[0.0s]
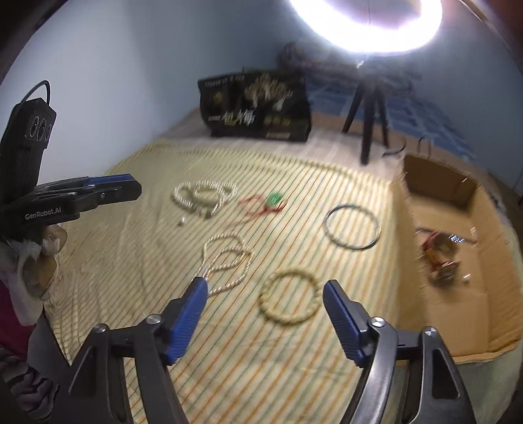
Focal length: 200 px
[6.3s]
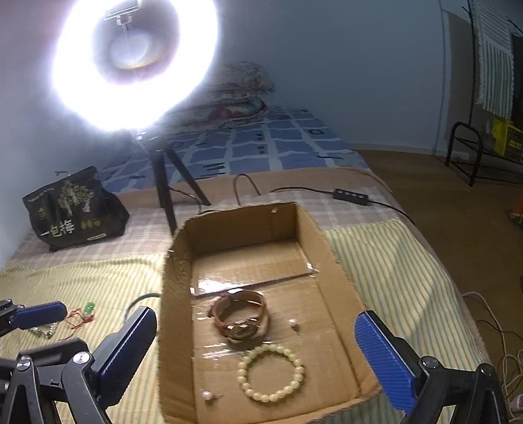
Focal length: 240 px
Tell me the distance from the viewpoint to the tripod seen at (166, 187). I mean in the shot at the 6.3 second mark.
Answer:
around 38.7 cm
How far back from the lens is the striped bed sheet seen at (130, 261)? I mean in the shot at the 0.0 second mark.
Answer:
around 23.2 cm
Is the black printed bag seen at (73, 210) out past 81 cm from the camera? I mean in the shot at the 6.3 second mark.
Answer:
no
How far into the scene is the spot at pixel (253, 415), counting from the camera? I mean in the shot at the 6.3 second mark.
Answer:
around 15.4 cm
